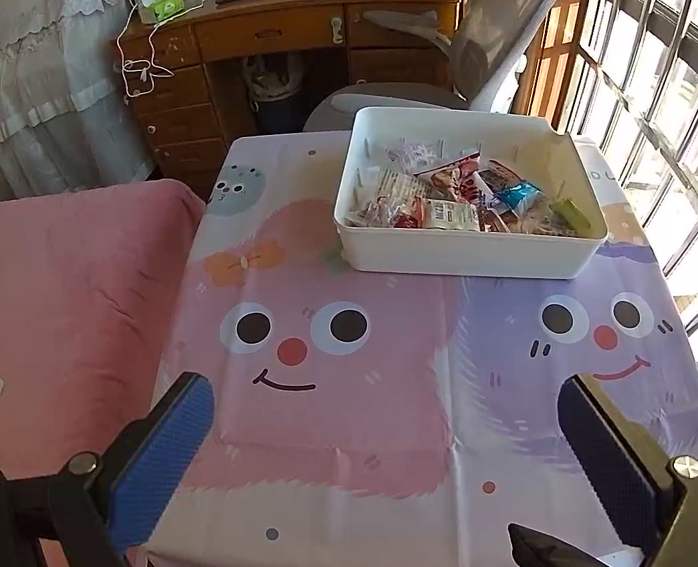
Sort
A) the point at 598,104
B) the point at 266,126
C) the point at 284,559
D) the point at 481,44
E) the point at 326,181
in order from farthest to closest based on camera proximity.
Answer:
the point at 266,126 → the point at 481,44 → the point at 598,104 → the point at 326,181 → the point at 284,559

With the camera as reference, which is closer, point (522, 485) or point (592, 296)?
point (522, 485)

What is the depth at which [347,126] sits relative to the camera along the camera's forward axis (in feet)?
2.526

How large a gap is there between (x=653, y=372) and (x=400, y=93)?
100.0cm

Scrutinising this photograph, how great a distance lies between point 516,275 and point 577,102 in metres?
0.707

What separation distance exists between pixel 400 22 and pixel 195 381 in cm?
121.9

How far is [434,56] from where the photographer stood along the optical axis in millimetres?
1135

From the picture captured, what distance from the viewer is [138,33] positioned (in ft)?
3.455

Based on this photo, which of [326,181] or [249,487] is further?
[326,181]

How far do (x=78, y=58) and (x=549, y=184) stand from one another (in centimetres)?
153.1

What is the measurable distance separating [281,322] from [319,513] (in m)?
0.221

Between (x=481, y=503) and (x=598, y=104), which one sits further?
(x=598, y=104)

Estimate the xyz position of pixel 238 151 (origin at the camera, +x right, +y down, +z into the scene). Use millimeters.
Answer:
(-198, -229, 681)

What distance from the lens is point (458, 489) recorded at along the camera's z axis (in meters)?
0.352

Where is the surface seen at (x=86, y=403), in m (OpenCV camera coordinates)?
(-0.442, 0.205, 0.568)

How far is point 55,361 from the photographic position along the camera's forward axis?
60.5 cm

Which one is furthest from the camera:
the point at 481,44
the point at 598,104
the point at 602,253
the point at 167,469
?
the point at 481,44

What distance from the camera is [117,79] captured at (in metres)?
1.270

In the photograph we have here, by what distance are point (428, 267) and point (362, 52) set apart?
0.969m

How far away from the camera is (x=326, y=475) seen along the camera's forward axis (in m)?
0.375

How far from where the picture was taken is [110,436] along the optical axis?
0.556 metres

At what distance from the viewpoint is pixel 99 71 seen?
3.878 ft

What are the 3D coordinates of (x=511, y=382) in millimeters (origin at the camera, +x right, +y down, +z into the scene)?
(172, 108, 409)
